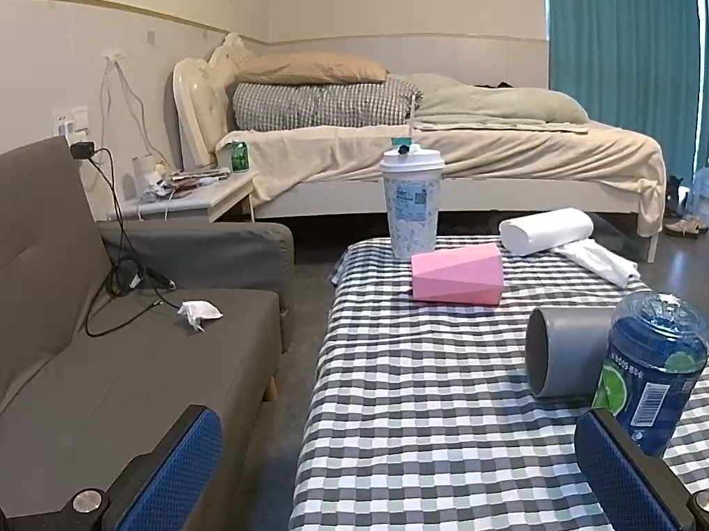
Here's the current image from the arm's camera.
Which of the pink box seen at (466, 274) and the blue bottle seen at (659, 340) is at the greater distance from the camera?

The pink box.

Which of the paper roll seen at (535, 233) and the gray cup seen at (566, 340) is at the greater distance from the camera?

The paper roll.

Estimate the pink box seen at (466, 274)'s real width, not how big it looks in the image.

Roughly 0.058 metres.

